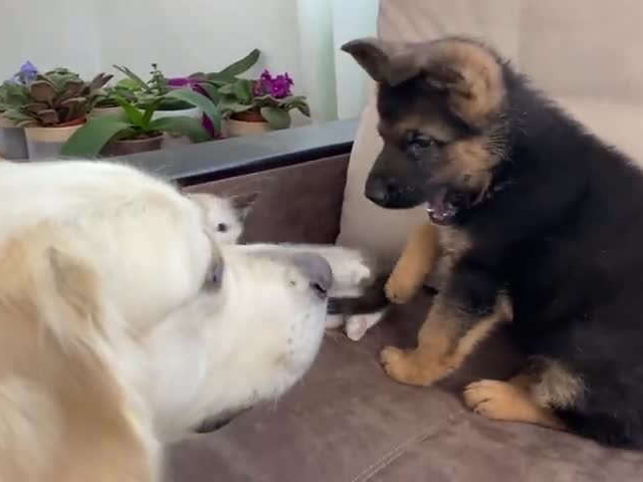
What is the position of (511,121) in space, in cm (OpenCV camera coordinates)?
(29, -18, 132)

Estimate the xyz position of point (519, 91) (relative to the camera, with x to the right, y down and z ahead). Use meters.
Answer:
(0.31, -0.23, 1.35)

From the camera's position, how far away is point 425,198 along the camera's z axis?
4.42ft

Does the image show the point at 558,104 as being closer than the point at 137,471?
No

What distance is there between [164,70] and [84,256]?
2.75 meters

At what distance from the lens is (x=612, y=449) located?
1217 millimetres

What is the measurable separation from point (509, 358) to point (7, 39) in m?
2.88

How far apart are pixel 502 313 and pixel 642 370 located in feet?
0.80

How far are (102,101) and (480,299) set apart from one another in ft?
5.83

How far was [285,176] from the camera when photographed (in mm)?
1678

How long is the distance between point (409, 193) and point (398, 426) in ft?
1.15

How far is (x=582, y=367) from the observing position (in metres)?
1.25

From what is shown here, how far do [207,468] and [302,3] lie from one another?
154 centimetres

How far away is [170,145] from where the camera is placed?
249cm

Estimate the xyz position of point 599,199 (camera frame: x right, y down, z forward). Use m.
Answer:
(0.41, -0.06, 1.27)

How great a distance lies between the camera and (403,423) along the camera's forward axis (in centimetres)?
127

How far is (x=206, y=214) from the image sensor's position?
1.32 metres

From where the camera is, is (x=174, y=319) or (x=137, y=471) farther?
(x=174, y=319)

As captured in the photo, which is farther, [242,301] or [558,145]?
[558,145]

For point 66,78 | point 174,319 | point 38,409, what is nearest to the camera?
point 38,409

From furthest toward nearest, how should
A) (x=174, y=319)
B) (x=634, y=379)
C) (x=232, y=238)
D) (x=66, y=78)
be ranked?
(x=66, y=78) → (x=232, y=238) → (x=634, y=379) → (x=174, y=319)

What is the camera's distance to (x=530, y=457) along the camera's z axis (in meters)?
1.18

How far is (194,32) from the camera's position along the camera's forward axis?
3201 mm
